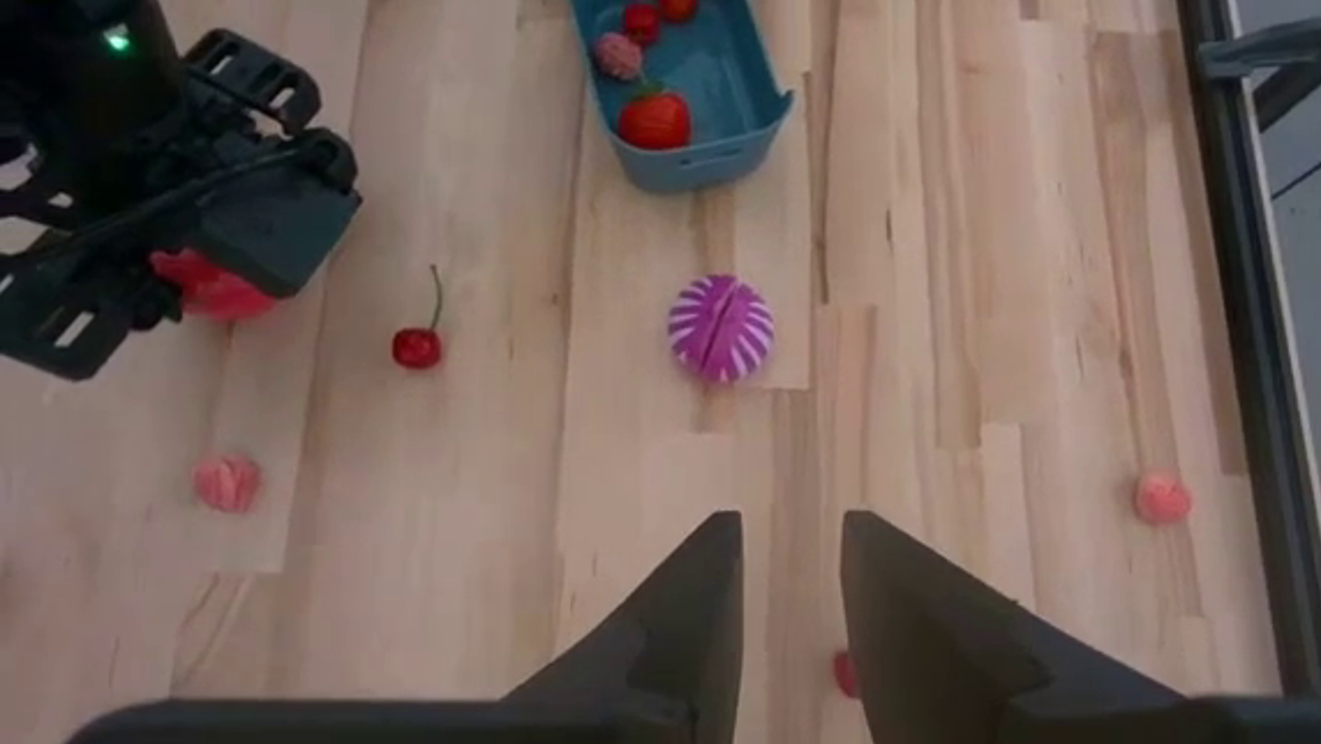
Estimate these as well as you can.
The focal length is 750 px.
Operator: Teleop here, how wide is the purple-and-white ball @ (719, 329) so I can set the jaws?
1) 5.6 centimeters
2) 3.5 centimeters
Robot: 1)
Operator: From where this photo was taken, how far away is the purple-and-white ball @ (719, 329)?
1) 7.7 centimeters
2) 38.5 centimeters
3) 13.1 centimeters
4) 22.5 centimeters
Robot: 2)
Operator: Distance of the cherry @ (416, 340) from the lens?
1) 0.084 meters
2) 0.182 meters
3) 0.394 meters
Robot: 3)
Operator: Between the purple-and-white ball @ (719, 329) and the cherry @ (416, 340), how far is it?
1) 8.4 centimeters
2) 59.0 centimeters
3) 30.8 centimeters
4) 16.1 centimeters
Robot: 4)
